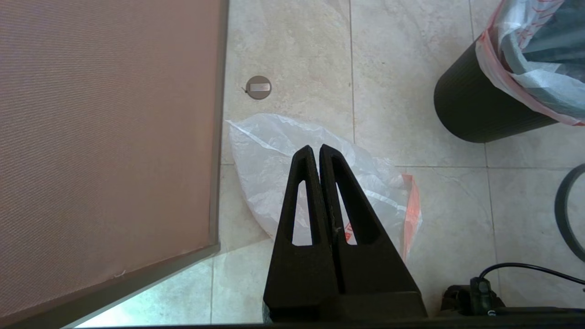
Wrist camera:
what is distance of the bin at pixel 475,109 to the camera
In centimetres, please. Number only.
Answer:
56.6
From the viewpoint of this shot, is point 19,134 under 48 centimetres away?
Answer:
Yes
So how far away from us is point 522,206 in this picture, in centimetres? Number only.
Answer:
66.7
